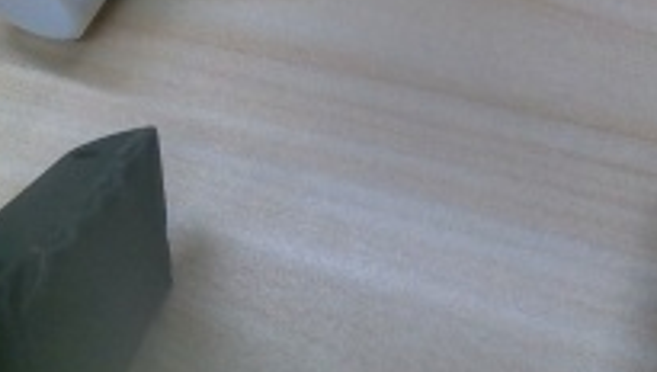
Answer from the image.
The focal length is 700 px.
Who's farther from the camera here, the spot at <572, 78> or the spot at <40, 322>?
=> spot at <572, 78>
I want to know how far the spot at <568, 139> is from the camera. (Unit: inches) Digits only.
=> 4.5
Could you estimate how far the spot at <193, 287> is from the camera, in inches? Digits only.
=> 4.3
